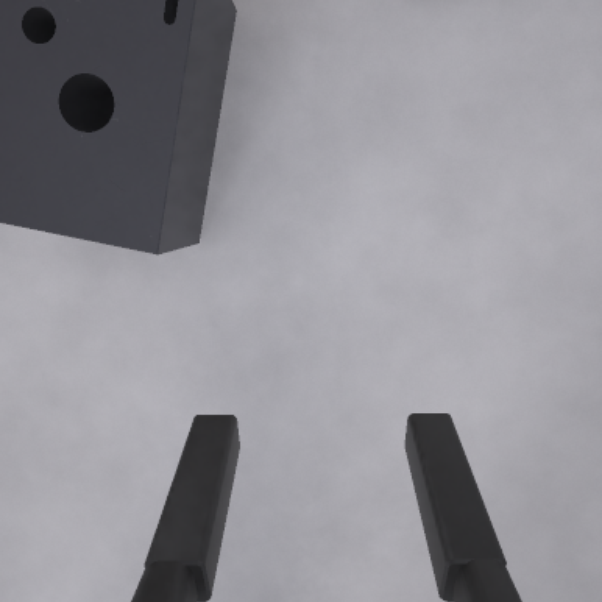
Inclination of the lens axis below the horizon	77 degrees
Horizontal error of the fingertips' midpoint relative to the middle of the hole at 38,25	16.2 cm
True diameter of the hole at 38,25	1.3 cm
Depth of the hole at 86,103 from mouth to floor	2.8 cm
